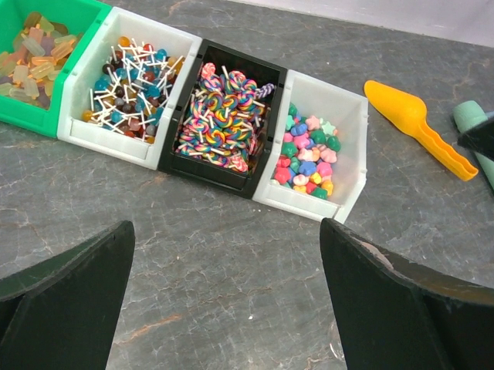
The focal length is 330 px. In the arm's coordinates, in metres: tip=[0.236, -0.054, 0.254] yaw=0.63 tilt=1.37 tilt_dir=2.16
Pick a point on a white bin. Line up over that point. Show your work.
White bin: at (321, 99)
Going straight down, the gripper lands at: (178, 305)
Gap right in the picture ≈ 0.176 m
Gap up in the picture ≈ 0.272 m
Picture right, in the arm's axes = (cos(yaw), sin(yaw)) = (cos(0.63), sin(0.63)) = (0.808, 0.589)
Picture up, in the arm's axes = (-sin(yaw), cos(yaw)) = (-0.589, 0.808)
Move = gap right * picture right + gap up * picture up = 0.176 * (0.808, 0.589) + 0.272 * (-0.589, 0.808) = (-0.018, 0.323) m
Goal = tip + move = (0.236, -0.054) + (-0.018, 0.323) = (0.218, 0.269) m
Length of the move = sqrt((-0.018)^2 + 0.323^2) = 0.324 m
Lined up already (within 0.02 m)? 0.324 >= 0.02, so no
